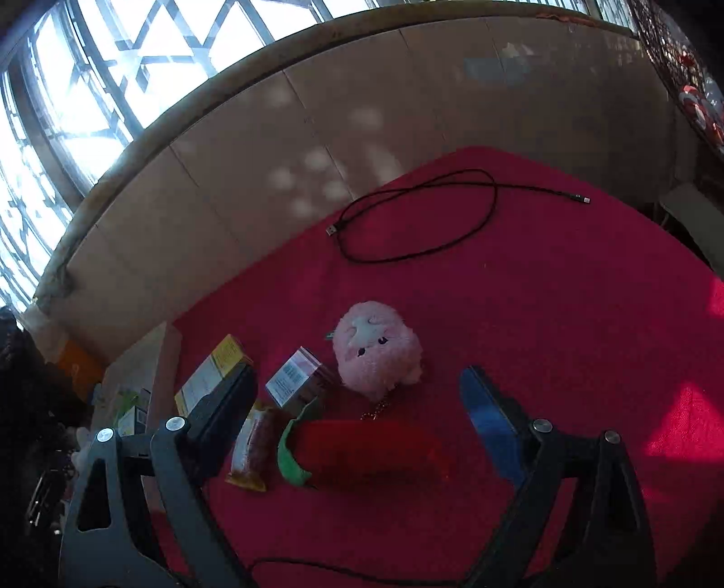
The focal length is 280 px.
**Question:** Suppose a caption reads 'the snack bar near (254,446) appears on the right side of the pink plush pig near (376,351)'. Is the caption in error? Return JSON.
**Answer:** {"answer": "yes"}

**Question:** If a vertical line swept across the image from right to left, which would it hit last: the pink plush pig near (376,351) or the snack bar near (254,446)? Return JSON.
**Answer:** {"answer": "the snack bar"}

